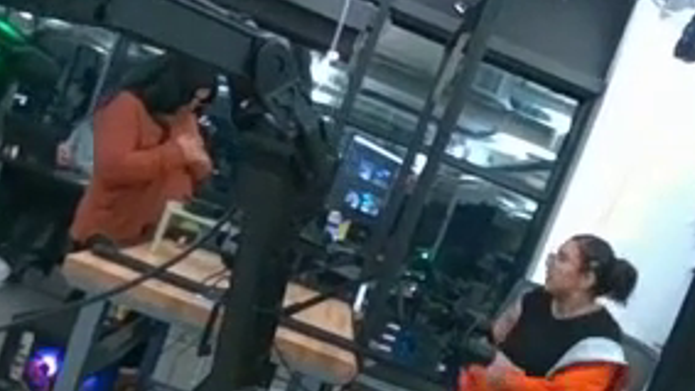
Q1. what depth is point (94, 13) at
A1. 21.3 in from the camera.

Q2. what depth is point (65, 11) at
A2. 20.6 in from the camera.

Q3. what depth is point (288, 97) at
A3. 25.6 in from the camera.

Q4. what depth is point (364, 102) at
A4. 177.4 in from the camera.

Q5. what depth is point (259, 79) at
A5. 25.1 in from the camera.

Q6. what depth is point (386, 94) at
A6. 176.9 in from the camera.

